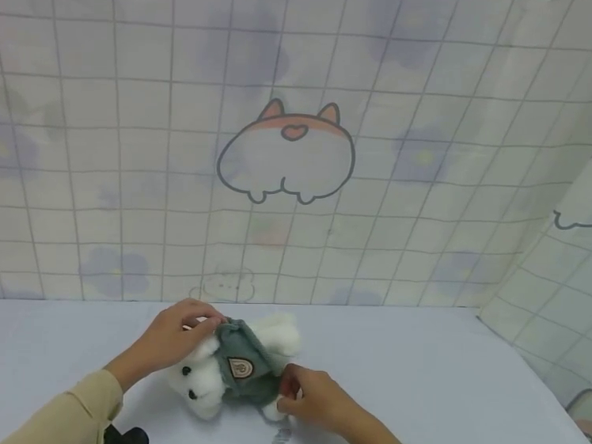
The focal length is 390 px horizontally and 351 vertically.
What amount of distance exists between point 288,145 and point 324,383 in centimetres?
35.8

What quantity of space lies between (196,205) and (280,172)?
0.142m

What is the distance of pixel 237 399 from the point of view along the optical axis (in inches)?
21.31

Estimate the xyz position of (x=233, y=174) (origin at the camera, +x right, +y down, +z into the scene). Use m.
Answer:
(-0.095, -0.079, 0.590)

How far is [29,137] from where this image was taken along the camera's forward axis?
0.485m

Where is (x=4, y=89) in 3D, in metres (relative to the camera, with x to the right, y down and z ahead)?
(-0.363, -0.185, 0.445)

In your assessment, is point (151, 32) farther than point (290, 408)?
No

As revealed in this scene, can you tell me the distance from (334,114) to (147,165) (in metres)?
0.278

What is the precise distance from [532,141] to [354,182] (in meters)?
0.254

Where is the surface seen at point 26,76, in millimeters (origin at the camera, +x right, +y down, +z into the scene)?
(-331, -201, 443)

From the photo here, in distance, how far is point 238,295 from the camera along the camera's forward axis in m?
0.723

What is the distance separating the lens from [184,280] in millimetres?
679

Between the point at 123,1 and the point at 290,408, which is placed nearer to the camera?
the point at 123,1

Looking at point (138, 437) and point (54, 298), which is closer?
point (138, 437)

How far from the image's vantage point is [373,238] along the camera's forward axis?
70.2 cm

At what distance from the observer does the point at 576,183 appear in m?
0.651

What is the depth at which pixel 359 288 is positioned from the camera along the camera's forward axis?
75.9cm

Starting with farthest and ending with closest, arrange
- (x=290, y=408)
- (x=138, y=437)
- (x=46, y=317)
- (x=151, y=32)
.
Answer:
(x=46, y=317) > (x=290, y=408) > (x=151, y=32) > (x=138, y=437)

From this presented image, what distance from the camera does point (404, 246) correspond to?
71.6 cm

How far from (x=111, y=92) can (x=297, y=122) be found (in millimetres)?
255

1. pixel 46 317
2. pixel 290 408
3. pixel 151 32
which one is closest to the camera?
pixel 151 32

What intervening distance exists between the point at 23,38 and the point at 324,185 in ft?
1.486

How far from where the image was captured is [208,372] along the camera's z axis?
1.608ft
